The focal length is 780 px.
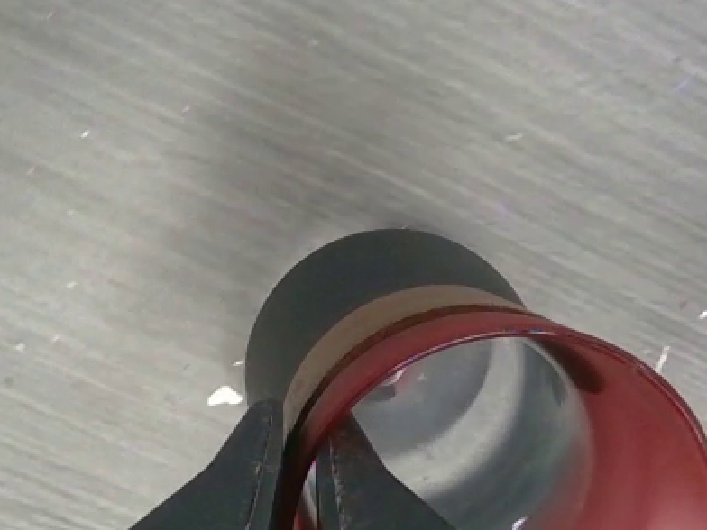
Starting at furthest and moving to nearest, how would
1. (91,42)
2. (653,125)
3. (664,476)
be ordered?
(653,125), (91,42), (664,476)

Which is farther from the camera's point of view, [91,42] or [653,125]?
[653,125]

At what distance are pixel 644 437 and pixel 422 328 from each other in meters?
0.064

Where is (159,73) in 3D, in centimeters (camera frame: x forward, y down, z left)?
(25.1, -6.1, 6.2)

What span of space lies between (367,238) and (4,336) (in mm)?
125

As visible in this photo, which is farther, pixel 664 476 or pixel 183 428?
pixel 183 428

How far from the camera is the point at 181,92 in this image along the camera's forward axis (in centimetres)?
25.3

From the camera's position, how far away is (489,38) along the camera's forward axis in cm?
26.3

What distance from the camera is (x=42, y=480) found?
25.8 centimetres

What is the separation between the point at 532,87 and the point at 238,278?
0.116 meters

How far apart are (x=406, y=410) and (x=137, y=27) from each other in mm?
151

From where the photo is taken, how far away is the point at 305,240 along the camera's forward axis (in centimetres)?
26.2

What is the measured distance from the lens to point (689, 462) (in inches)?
6.16

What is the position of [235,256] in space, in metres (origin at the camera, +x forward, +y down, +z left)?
(0.259, -0.002, 0.040)

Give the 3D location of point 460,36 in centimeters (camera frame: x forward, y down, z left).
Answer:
(26.2, -7.3, -3.4)

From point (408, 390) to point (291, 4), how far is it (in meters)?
0.131

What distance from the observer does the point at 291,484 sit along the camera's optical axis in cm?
11.9

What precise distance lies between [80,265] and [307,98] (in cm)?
9.2

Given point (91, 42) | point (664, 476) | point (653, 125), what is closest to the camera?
point (664, 476)

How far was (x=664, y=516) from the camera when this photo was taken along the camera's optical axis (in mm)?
163

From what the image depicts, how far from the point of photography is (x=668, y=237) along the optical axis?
27.6cm

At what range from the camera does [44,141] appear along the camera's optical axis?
24.9cm
